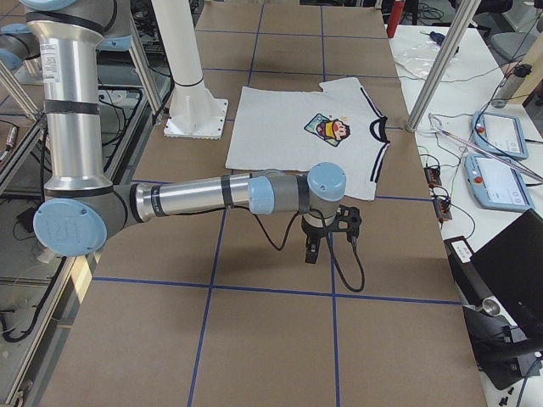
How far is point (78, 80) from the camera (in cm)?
55.0
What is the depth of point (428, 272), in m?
1.053
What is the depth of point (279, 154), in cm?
135.5
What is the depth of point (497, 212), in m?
1.306
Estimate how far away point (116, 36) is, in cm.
65.6
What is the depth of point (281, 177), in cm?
62.9
